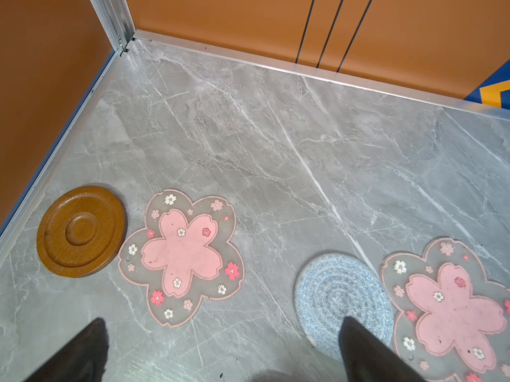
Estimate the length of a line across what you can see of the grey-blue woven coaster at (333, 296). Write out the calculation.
Actual span ≈ 10.4 cm
Edges: (299, 322), (383, 287)
Span in the image = sqrt((383 - 299)^2 + (322 - 287)^2) = 91 px
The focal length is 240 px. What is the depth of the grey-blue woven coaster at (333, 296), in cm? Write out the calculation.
Distance = focal length * actual span / span in the image = 240 * 10.4 / 91 = 27.4 cm
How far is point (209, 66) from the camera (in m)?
0.406
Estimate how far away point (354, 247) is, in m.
0.292
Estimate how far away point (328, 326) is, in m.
0.259
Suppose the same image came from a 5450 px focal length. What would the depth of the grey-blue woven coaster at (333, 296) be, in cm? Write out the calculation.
Distance = focal length * actual span / span in the image = 5450 * 10.4 / 91 = 622.9 cm
